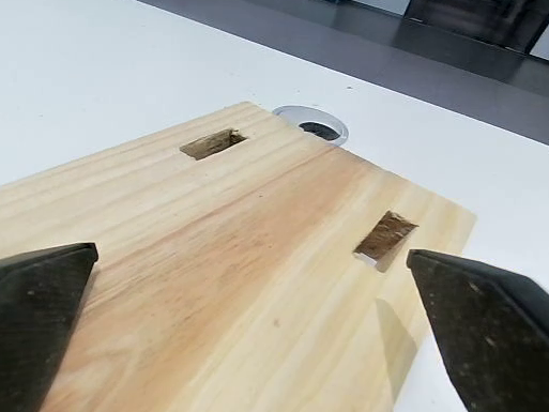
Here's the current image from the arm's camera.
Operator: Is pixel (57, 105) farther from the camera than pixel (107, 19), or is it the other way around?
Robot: pixel (107, 19)
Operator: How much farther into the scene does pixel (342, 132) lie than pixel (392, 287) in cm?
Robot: 14.7 cm
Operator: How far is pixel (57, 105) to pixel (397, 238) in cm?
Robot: 22.7 cm
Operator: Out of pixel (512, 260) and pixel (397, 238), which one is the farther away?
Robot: pixel (512, 260)
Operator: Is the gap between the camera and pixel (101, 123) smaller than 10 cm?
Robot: no
